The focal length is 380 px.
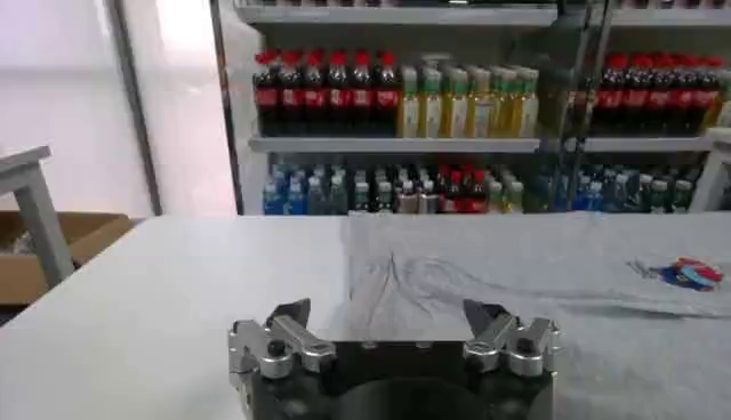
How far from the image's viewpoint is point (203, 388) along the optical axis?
0.706 feet

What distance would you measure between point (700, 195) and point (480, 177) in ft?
1.995

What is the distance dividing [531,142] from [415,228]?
90.2cm

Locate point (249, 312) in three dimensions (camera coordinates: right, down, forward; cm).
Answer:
(-8.7, 7.2, 27.9)

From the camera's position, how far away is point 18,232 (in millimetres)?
1816

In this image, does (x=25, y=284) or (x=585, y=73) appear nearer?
(x=585, y=73)

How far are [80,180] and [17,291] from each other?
56.8cm

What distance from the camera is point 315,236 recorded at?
0.395m

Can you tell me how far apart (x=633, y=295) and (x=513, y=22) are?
985 mm

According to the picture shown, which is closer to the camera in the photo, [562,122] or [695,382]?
[695,382]

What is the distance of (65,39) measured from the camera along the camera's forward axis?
1.611 m

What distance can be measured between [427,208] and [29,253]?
1813 millimetres

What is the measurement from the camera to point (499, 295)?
0.988 ft

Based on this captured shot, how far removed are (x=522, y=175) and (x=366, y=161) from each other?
21.75 inches

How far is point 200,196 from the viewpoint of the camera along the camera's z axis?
6.174 ft

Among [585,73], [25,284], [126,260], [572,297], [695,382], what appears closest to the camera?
[695,382]

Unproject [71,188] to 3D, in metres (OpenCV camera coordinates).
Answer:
(-1.477, -0.129, 1.868)

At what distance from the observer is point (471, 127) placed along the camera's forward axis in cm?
115.9

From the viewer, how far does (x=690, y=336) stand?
0.259 metres

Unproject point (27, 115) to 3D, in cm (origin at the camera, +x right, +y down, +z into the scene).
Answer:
(-156.8, -45.8, 173.3)

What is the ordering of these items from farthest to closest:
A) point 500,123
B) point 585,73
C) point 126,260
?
point 500,123, point 585,73, point 126,260

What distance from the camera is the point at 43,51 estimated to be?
1.630m

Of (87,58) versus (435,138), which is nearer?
(435,138)
